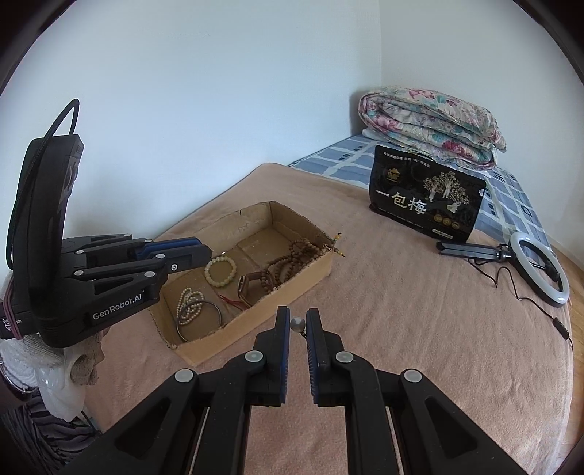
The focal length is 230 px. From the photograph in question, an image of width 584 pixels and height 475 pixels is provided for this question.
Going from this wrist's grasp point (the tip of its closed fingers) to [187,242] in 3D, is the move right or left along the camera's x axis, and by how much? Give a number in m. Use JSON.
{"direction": "left", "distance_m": 0.092}

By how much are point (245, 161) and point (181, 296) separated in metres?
0.437

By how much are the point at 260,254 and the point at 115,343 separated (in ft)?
1.001

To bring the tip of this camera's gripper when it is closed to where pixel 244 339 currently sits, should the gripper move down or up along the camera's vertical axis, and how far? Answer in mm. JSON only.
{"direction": "down", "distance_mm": 77}

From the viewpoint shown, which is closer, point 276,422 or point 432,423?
point 432,423

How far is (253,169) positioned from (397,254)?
1.562 feet

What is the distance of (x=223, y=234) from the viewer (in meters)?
0.383

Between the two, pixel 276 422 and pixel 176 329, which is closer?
pixel 276 422

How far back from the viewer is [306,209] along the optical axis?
48.8 cm

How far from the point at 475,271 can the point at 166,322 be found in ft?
1.766

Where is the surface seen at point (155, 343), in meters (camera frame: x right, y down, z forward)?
(-0.206, 0.133, 0.270)

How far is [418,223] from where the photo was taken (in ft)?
1.363

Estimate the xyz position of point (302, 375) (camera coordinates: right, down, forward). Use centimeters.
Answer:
(1.1, 14.4, 23.9)

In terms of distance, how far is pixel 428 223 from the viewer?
395mm

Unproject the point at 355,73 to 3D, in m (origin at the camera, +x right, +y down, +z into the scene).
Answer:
(0.313, -0.913, 0.830)

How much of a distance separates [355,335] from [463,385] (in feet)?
0.581

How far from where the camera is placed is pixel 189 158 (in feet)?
1.488

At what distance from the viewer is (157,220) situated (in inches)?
17.73

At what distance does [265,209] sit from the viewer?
409mm

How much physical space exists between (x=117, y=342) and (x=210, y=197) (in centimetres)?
41.9

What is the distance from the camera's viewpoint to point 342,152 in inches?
32.91

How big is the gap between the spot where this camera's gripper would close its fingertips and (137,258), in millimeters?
131

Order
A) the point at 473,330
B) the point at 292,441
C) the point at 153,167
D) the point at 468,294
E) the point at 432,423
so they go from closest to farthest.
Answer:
the point at 432,423 → the point at 292,441 → the point at 473,330 → the point at 468,294 → the point at 153,167

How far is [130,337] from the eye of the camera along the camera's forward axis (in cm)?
27.3

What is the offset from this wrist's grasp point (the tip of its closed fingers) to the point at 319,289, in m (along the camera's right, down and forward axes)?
(0.037, 0.017, 0.205)

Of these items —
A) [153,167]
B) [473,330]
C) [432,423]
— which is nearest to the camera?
[432,423]

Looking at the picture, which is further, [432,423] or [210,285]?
[210,285]
